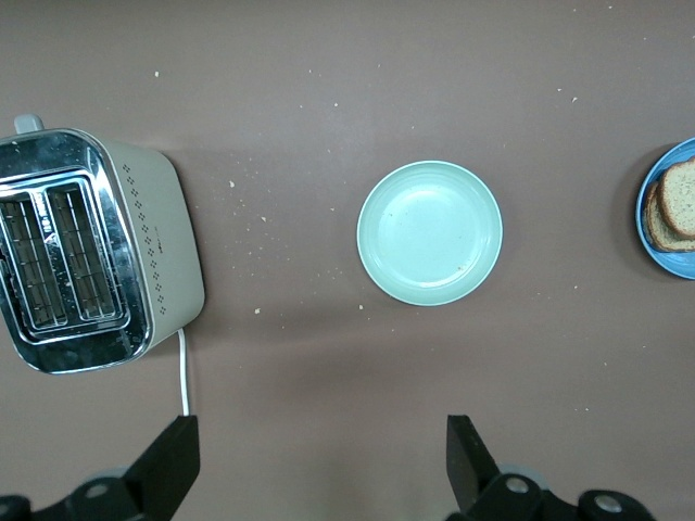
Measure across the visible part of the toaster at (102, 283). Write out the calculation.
True size ≈ 23.5 cm
Edge pixels: (102, 139), (102, 367)
Size in the image = 367 - 139 = 228 px
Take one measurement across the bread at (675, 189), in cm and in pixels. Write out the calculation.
True size ≈ 8.8 cm
Edge pixels: (675, 164), (675, 232)
Size in the image = 232 - 164 = 68 px
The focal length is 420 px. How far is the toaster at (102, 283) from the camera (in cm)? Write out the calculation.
Depth = focal length × true size / size in the image = 420 × 23.5 / 228 = 43.3 cm
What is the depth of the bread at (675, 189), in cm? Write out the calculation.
Depth = focal length × true size / size in the image = 420 × 8.8 / 68 = 54.4 cm
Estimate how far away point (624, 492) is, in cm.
64.8
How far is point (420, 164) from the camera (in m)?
0.563
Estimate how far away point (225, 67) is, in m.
0.565
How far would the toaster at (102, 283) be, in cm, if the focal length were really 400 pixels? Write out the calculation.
Depth = focal length × true size / size in the image = 400 × 23.5 / 228 = 41.2 cm
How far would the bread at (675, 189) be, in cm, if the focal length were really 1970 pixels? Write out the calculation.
Depth = focal length × true size / size in the image = 1970 × 8.8 / 68 = 254.9 cm
